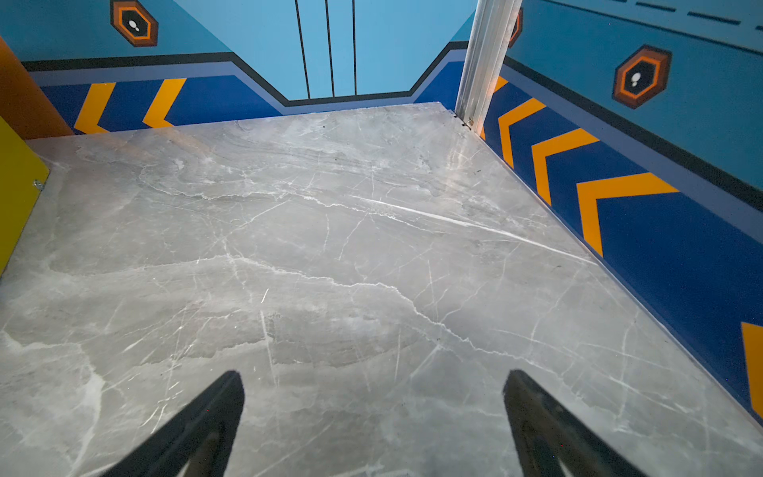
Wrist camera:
Could you tell me the side and height adjustment to line the gripper up with the hexagon emblem at column 640, row 76? Give it in centimeters. Tell me briefly.
I'd say 24 centimeters right and 10 centimeters up.
How much does the wrist need to advance for the fingertips to be even with the hexagon emblem at column 640, row 76? Give it in centimeters. Tell me briefly.
21 centimeters.
